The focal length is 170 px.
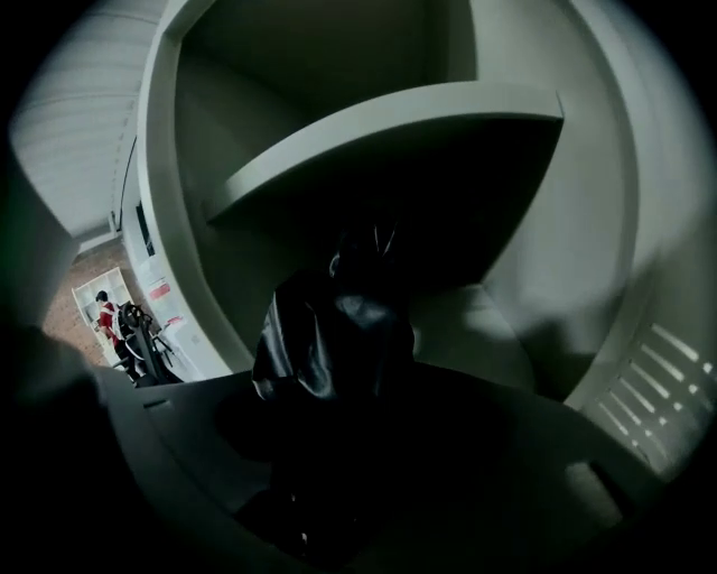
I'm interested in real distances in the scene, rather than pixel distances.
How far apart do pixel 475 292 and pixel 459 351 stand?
13.2cm

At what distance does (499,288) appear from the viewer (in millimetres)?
193

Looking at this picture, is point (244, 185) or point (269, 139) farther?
point (269, 139)

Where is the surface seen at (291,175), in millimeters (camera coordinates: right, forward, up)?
(-46, 100, 74)

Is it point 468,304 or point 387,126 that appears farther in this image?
point 468,304

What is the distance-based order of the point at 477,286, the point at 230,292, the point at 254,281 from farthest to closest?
the point at 477,286
the point at 254,281
the point at 230,292

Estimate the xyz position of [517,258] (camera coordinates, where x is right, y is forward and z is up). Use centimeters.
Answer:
(16.8, 14.1, 2.6)

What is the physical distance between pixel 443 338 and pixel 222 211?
0.853ft

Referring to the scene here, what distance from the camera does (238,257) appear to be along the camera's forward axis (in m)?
0.131

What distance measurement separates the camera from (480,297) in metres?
0.233

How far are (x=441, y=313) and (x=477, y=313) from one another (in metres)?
0.051

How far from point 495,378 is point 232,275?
0.256m

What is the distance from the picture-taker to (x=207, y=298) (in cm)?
10.6

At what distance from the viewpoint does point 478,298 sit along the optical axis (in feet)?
0.758

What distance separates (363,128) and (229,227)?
133 mm

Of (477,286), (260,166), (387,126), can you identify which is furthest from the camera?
(477,286)

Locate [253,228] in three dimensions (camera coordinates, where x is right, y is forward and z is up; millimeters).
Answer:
(-104, 147, 54)

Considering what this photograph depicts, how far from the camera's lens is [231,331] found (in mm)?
121

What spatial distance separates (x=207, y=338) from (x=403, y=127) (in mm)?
190

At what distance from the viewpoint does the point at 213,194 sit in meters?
0.105

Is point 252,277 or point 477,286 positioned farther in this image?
point 477,286

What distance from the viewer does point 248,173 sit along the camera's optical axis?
91 mm

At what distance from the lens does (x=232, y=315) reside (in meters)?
0.124
